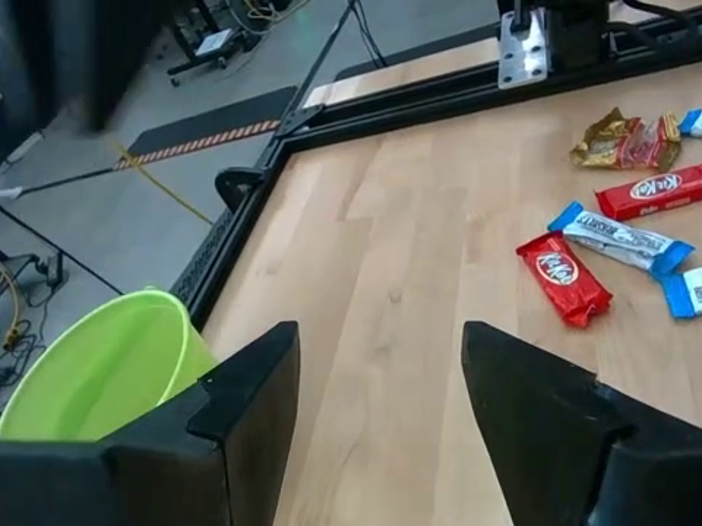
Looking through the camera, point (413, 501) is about 0.29 m away.
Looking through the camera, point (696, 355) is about 0.28 m away.
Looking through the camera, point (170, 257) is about 2.29 m away.
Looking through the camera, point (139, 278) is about 2.27 m away.
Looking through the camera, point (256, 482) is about 0.07 m away.
